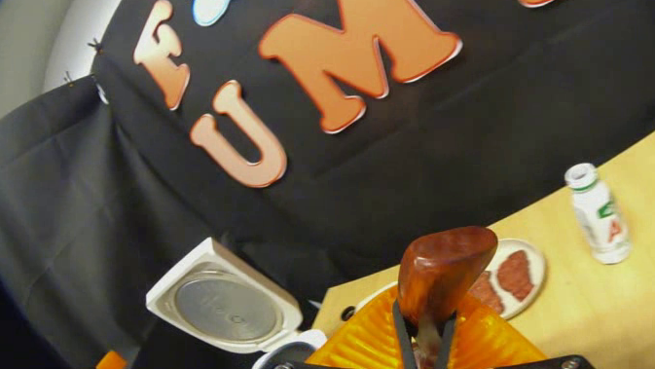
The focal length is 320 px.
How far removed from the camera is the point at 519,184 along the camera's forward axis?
0.618 m

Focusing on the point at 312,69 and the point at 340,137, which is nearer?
the point at 312,69

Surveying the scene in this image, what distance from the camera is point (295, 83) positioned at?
2.274 ft

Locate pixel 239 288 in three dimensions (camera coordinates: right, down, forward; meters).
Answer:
(-0.153, 0.191, 0.478)

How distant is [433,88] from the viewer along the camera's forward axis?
22.75 inches

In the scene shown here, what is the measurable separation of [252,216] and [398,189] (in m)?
0.541

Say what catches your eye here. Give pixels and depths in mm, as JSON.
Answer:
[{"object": "wooden spoon", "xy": [440, 268], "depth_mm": 91}]

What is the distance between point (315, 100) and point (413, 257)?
2.135 feet

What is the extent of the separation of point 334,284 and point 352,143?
0.658 meters

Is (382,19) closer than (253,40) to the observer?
Yes

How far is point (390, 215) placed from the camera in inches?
32.02

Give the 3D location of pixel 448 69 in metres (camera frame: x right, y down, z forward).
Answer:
(0.229, -0.257, 0.543)

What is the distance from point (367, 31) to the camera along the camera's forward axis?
562 millimetres

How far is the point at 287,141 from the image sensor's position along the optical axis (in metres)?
0.799

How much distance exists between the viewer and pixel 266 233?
108.1 cm

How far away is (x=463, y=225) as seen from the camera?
0.741 meters

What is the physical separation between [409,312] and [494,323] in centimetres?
3.3

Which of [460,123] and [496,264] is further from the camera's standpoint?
[460,123]
